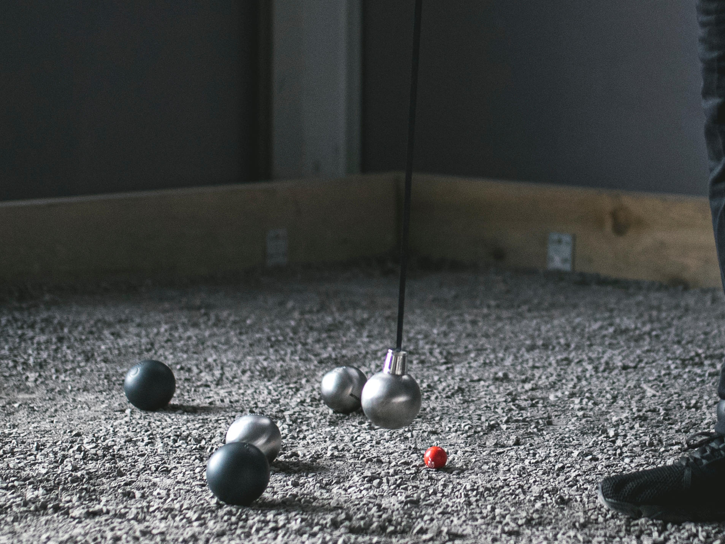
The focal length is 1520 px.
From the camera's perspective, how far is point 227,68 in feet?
13.9

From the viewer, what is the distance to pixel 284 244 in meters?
3.89

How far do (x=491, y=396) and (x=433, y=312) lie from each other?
810 millimetres

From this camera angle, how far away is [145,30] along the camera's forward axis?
4.04m

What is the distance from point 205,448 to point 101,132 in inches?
78.4

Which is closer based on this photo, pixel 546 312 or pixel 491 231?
pixel 546 312

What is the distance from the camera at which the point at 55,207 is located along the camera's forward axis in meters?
3.45

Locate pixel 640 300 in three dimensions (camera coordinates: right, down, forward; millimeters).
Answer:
(631, 65, 3418)

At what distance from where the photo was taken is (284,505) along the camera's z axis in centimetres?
186

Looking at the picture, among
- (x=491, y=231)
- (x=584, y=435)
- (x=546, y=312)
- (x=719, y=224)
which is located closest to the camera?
(x=719, y=224)

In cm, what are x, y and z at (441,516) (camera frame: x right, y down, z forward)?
(9, 29, 180)

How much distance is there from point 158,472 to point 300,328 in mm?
1087

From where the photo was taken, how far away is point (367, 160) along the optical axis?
14.4 feet

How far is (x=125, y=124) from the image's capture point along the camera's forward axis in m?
4.02

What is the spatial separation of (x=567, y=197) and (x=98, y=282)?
1166 mm

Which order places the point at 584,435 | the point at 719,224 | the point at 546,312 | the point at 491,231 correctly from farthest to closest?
the point at 491,231, the point at 546,312, the point at 584,435, the point at 719,224

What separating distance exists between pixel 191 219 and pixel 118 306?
0.48 m

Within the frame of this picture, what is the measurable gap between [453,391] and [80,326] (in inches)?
35.4

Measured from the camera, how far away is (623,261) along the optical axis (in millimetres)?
3692

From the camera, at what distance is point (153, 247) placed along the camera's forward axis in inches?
143

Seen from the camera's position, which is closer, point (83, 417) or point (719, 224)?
point (719, 224)

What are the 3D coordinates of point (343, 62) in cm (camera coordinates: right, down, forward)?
(-5, -59, 430)

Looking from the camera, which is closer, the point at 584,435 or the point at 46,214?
the point at 584,435
